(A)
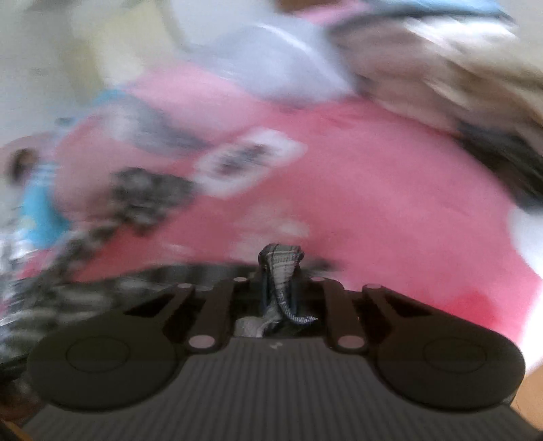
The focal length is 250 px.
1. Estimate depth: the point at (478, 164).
Around 0.236 m
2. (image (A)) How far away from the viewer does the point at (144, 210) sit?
Around 0.476 m
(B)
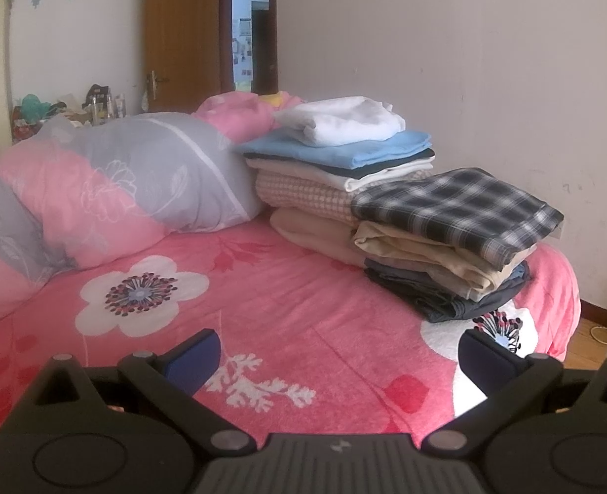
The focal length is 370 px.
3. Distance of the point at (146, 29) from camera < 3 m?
Yes
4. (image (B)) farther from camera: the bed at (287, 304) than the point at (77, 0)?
No
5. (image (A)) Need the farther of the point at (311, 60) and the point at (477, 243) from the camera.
The point at (311, 60)
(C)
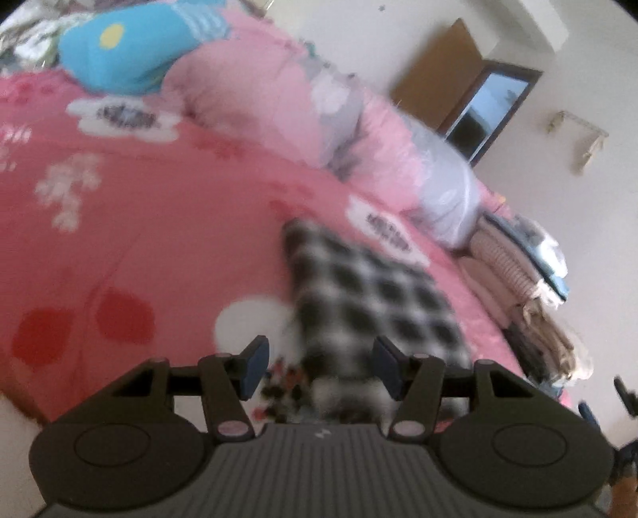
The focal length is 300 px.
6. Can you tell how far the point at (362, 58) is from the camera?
Around 2.144 m
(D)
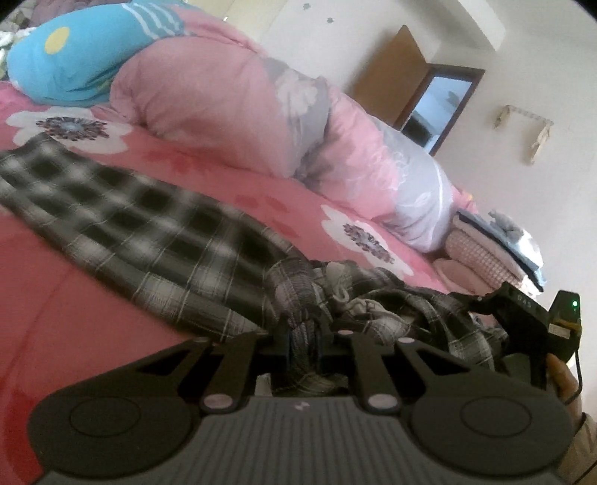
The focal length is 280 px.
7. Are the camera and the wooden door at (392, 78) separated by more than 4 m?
No
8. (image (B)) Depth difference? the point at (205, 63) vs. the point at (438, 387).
Around 2.093 m
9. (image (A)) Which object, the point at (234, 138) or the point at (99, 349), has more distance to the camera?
The point at (234, 138)
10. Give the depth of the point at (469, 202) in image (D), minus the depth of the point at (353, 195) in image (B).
0.275 m
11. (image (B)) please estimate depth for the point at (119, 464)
Around 0.052 m
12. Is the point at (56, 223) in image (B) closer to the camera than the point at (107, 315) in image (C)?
No
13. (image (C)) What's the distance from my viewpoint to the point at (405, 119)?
Around 0.701 m
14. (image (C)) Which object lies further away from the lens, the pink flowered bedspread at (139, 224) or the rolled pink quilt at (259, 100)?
The rolled pink quilt
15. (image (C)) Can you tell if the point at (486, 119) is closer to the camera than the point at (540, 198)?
No
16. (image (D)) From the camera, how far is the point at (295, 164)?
Around 0.607 m
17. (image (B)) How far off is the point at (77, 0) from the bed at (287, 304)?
Around 2.660 m
